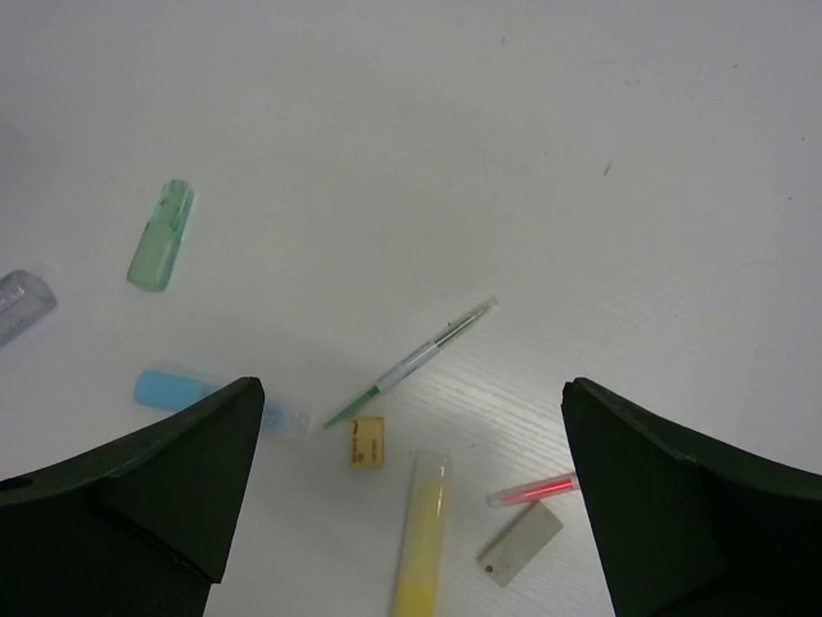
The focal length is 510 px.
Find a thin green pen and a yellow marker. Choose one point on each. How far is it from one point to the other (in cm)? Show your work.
Thin green pen: at (457, 327), depth ≈ 34.7 cm
Yellow marker: at (424, 510), depth ≈ 32.0 cm
Difference in the image plane ≈ 11.8 cm
Depth difference = 34.7 − 32.0 = 2.7 cm
Total distance = √(difference in the image plane² + depth difference²) = √(11.8² + 2.7²) = 12.1 cm
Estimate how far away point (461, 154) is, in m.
0.377
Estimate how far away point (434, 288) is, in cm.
35.6
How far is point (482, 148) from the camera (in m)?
0.377
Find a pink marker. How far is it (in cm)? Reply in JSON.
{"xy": [560, 487], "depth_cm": 31.9}
